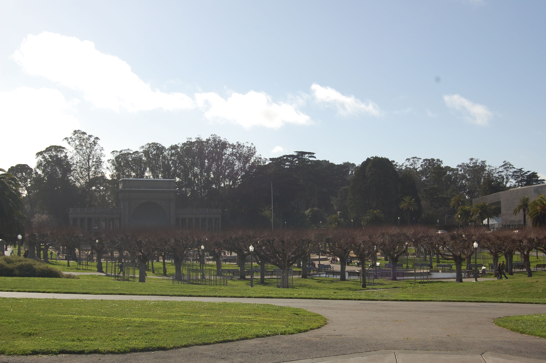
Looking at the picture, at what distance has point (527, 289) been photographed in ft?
87.4

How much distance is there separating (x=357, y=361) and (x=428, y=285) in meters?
26.4

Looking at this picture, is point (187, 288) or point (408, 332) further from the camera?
point (187, 288)

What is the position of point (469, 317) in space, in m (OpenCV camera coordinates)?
(6.82, 4.72, 15.88)

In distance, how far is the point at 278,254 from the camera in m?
42.0

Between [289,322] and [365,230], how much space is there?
4143 cm

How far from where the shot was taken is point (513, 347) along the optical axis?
11125mm

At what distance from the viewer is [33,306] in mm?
15109

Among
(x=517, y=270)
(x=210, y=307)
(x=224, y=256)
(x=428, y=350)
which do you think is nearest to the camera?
(x=428, y=350)

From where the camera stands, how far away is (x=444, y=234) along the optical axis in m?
48.2

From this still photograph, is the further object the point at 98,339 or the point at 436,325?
the point at 436,325

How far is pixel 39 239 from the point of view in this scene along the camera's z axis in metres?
58.0

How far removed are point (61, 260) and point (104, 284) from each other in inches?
1832

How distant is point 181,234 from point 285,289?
27.7 m

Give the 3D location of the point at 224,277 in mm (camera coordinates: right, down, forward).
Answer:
(-3841, 7617, 36500)

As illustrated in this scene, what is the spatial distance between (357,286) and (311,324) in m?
24.5

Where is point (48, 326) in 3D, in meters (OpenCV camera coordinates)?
(-5.95, 3.85, 12.15)

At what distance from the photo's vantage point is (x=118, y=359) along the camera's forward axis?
393 inches

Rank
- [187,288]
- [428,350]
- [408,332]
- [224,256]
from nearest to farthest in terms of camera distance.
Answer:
[428,350], [408,332], [187,288], [224,256]

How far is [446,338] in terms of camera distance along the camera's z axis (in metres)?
12.2

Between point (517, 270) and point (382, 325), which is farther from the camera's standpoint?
point (517, 270)

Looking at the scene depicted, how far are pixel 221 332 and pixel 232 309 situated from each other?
4.13m

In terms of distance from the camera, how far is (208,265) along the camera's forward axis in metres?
59.2
